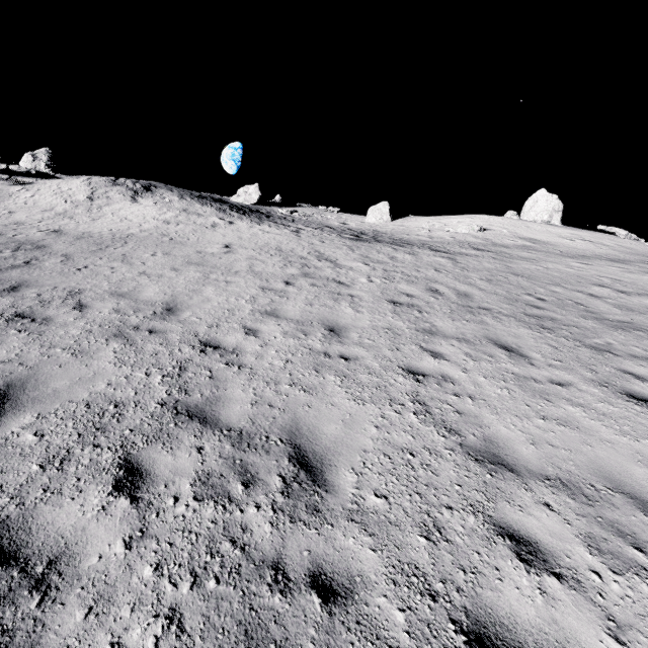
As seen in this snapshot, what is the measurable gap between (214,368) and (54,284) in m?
6.57

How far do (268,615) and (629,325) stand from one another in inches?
470

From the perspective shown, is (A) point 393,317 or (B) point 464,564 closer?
(B) point 464,564

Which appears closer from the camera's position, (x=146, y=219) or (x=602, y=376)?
(x=602, y=376)

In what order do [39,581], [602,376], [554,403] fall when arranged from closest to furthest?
1. [39,581]
2. [554,403]
3. [602,376]

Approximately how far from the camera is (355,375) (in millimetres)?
6008

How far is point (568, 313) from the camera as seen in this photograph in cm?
1020

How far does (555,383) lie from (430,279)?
7240mm

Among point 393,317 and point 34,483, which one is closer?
point 34,483

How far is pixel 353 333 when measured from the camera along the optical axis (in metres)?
7.75

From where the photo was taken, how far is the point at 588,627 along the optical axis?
2648 mm

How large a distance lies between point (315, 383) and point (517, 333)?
596 cm

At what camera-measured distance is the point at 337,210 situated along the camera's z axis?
139 feet

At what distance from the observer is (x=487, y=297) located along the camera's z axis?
11.2 metres

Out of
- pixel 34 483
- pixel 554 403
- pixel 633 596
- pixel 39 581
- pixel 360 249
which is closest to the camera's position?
pixel 39 581

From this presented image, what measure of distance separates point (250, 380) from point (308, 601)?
3395mm

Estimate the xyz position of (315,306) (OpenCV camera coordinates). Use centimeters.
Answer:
(-25, -51, 928)

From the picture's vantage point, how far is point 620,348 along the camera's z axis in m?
7.97

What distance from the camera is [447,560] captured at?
3047 millimetres

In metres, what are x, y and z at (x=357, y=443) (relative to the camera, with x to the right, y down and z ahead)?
(0.46, 1.62, 4.36)

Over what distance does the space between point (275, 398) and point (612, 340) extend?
8.89 m

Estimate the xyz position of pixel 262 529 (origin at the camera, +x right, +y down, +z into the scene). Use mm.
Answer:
(-596, 1994, 3150)

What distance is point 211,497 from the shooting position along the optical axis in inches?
134
